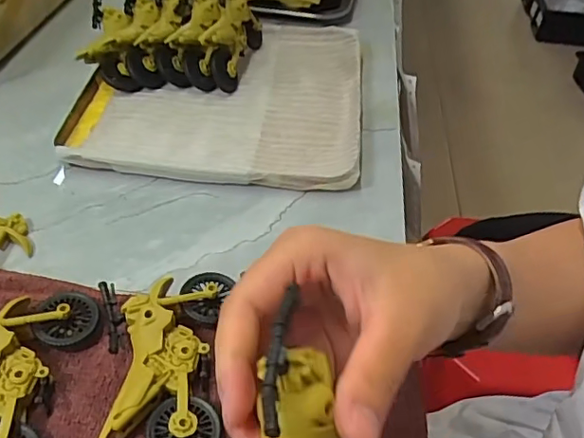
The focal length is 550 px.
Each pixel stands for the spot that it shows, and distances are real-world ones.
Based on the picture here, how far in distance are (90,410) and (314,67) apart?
1.300ft

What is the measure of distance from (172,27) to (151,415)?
370mm

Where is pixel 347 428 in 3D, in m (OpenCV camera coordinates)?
(0.017, 0.063, 0.161)

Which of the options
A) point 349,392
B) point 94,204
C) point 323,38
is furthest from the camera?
point 323,38

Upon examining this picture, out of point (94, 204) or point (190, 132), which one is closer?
point (94, 204)

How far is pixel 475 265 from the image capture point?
24.8 centimetres

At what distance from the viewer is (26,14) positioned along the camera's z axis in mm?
542

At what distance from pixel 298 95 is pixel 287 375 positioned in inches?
15.50

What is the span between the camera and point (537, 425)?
393 millimetres

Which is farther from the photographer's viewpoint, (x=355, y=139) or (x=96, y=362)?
(x=355, y=139)

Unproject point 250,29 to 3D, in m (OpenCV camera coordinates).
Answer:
(-0.041, -0.183, 0.550)

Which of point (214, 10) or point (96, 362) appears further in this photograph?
point (214, 10)

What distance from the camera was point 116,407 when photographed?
0.264 m

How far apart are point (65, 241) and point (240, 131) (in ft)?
0.567

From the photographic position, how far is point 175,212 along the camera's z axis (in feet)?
1.330

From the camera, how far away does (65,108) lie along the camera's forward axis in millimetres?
483

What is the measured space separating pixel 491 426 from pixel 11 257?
0.362 m

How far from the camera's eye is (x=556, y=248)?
1.020 ft

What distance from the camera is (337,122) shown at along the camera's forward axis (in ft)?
1.621

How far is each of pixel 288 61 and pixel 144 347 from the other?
1.211ft

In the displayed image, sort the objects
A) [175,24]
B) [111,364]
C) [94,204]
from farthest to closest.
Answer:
[175,24]
[94,204]
[111,364]

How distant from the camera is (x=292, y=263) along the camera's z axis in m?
0.202

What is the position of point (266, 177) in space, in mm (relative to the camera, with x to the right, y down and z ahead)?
(-19, -31, 418)
